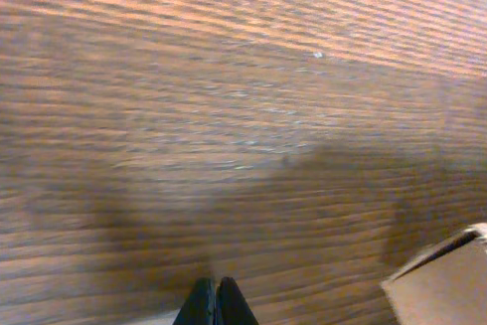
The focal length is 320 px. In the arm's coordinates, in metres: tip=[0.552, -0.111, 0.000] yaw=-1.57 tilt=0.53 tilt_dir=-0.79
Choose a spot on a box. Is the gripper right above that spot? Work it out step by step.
Box: at (463, 291)
Going straight down, the gripper lands at: (210, 283)
Offset right in the image ≈ 0.071 m
Offset up in the image ≈ -0.001 m
Image right, in the arm's axes = (cos(yaw), sin(yaw)) = (cos(-1.57), sin(-1.57)) = (0.001, -1.000)
Image up, in the arm's axes = (-sin(yaw), cos(yaw)) = (1.000, 0.001)
Move = offset right · image right + offset up · image up = 0.071 · (0.001, -1.000) + (-0.001) · (1.000, 0.001) = (-0.001, -0.071) m
Target = tip + move = (0.552, -0.111) + (-0.001, -0.071) = (0.551, -0.182) m
Length of the move = √((-0.001)² + (-0.071)²) = 0.071 m
Lined up (within 0.02 m)? 0.071 ≥ 0.02, so no
